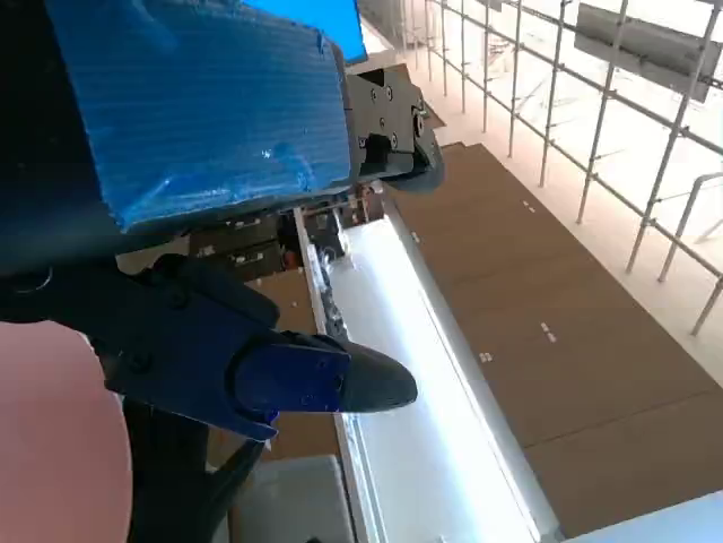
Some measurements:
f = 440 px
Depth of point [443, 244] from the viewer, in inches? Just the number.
104.1

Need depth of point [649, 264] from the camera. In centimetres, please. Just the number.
252.4

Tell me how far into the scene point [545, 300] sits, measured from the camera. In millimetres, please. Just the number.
2209

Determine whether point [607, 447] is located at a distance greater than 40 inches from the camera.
Yes

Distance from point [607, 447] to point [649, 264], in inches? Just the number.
52.0

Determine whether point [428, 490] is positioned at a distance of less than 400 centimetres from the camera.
Yes

